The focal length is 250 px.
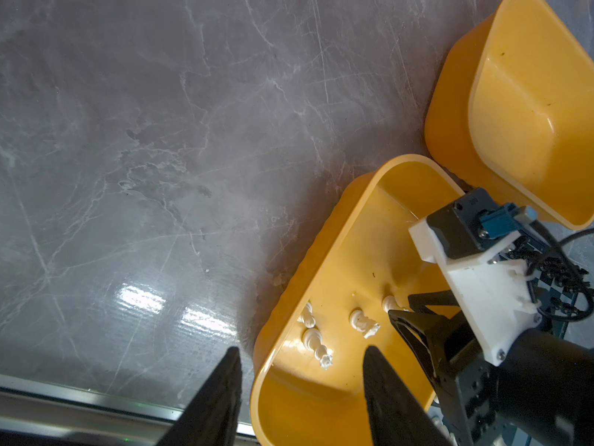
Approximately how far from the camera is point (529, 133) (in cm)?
32.9

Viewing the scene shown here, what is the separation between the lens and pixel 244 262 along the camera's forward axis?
0.23 metres

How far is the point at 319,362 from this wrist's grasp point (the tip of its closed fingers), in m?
0.18

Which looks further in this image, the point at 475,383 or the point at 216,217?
the point at 216,217

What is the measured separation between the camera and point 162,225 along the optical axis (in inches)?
8.13

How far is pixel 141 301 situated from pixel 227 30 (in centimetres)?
22.0

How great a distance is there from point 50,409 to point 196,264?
143 mm

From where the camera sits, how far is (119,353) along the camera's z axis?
0.675 ft

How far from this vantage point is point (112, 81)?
0.616 ft

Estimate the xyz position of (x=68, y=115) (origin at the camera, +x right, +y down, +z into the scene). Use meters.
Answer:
(-0.163, -0.072, 0.182)

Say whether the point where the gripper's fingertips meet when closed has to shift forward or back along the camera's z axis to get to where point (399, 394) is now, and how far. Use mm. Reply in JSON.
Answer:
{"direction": "back", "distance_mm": 26}

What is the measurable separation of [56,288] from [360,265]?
0.26 meters

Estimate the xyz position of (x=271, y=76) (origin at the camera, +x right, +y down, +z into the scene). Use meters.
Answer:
(-0.023, -0.122, 0.222)

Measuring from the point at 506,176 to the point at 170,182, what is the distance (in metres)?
0.30

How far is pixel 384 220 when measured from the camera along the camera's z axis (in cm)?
26.7

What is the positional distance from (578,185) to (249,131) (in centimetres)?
41.1

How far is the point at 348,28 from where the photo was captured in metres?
0.24

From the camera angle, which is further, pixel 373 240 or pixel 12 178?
pixel 373 240

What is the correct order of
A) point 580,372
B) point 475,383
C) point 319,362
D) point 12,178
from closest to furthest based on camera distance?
1. point 580,372
2. point 475,383
3. point 12,178
4. point 319,362

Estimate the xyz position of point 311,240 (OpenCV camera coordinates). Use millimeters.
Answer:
(14, 16, 247)

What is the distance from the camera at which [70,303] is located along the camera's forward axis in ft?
0.63

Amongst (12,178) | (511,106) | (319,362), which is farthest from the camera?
(511,106)

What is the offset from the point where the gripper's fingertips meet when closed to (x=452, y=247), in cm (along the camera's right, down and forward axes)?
(9.7, -3.5, 6.2)

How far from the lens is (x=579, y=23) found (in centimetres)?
34.9

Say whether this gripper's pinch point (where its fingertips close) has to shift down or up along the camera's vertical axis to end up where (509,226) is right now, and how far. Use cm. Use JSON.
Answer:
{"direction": "up", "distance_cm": 4.8}

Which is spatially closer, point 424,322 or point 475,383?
point 475,383

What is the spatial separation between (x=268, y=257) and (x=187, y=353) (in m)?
0.10
